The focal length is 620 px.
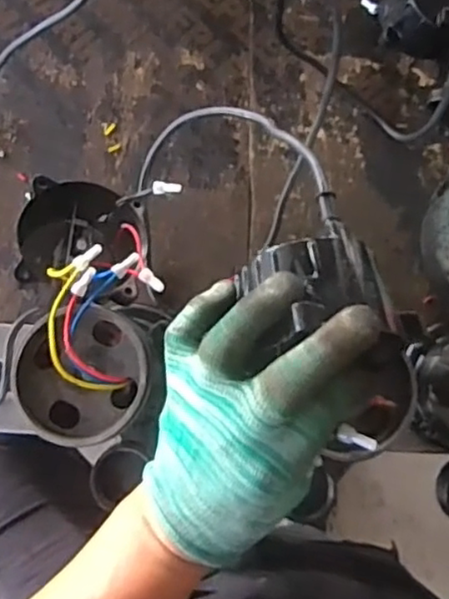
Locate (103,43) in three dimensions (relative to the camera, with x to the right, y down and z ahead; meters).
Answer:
(-0.132, -0.278, 0.648)

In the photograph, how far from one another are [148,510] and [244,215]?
1.072 feet

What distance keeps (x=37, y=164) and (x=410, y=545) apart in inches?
43.55

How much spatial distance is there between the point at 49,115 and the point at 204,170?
0.579 feet

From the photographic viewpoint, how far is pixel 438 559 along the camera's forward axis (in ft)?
4.332

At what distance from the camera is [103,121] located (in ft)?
2.088

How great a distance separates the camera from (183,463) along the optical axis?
0.360 meters

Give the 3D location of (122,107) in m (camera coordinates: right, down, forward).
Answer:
(-0.108, -0.203, 0.640)

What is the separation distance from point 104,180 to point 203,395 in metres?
0.357

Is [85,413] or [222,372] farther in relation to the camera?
[85,413]

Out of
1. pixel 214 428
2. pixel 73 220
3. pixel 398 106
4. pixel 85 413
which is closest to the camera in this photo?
pixel 214 428

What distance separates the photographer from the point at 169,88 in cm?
64.5

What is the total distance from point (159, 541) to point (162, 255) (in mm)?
309

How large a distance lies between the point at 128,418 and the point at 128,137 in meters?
0.330

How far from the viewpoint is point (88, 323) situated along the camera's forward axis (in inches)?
17.31

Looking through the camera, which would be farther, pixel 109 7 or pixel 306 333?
pixel 109 7

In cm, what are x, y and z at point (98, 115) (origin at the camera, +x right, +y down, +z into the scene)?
(-13.3, -19.4, 63.9)

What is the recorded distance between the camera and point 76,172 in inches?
24.98

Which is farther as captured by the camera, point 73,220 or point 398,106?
point 398,106

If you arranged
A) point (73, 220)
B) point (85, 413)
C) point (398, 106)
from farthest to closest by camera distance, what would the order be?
point (398, 106) > point (73, 220) > point (85, 413)

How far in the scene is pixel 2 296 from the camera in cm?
62.4

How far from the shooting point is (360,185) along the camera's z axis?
62.4cm

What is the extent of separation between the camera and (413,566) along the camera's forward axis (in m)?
1.335
